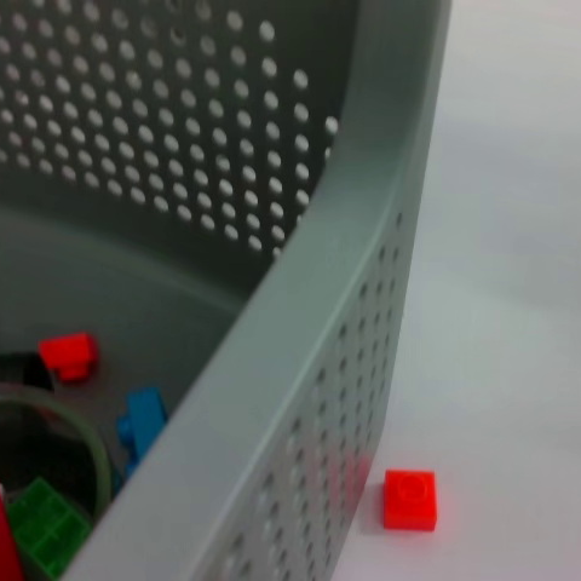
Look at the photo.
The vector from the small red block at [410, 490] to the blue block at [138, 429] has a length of nine centimetres.
